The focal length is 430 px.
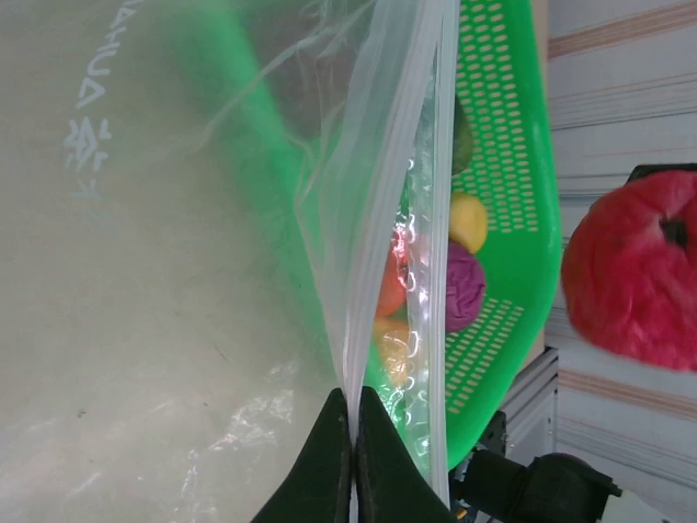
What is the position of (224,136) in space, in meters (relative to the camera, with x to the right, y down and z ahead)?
(-0.074, -0.074, 0.253)

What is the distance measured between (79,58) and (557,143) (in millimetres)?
646

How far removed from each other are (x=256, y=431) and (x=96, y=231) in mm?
163

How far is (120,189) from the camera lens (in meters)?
0.21

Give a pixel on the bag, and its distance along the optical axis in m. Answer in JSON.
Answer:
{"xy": [164, 274], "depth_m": 0.235}

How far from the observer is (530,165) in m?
0.37

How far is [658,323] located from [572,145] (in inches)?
23.19

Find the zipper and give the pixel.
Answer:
(440, 218)

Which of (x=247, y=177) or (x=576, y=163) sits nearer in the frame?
(x=247, y=177)

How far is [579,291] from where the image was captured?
0.16 metres

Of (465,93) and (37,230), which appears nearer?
(37,230)

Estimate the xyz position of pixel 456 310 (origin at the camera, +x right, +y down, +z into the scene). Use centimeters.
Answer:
(8.2, 3.8, 32.7)

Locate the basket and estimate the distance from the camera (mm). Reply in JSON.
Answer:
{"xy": [503, 143], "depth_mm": 370}

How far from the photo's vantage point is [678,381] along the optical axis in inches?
23.71

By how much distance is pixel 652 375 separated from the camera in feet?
2.04

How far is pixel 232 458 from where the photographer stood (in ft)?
0.91

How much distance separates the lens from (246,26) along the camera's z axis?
255 millimetres

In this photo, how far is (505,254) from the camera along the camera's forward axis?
0.41m

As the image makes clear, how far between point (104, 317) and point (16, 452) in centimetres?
6.9

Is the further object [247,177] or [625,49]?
[625,49]

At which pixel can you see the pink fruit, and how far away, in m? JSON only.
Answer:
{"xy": [635, 274], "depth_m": 0.138}
